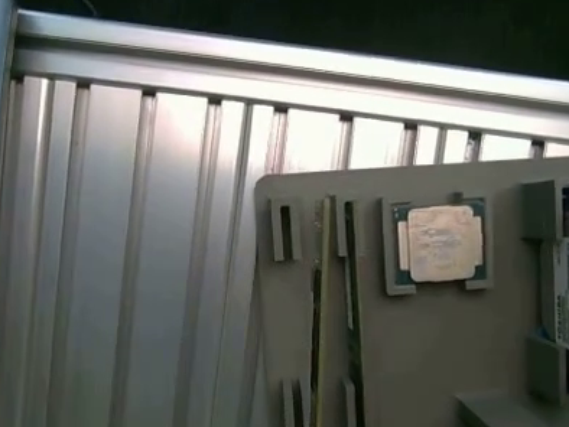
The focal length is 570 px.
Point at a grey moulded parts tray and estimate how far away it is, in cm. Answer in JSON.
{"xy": [405, 346], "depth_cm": 34.7}
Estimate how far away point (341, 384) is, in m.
0.344
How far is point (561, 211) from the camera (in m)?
0.305
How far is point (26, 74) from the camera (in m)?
0.341
